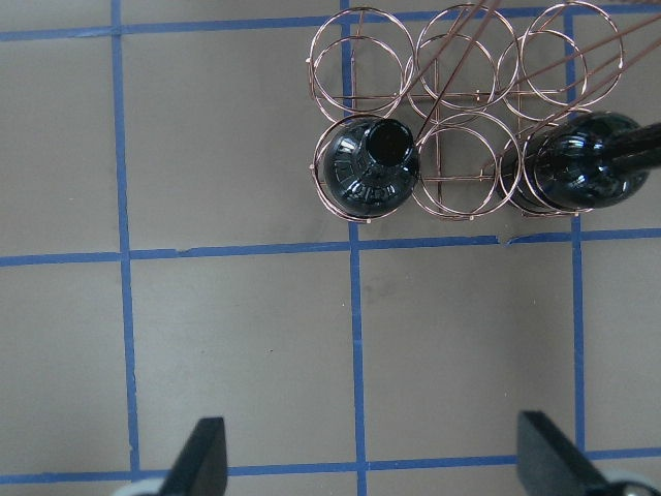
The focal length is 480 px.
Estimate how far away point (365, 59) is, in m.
0.505
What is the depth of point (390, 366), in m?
0.515
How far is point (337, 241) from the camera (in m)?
0.511
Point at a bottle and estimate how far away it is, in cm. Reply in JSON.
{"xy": [370, 162], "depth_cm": 25.8}
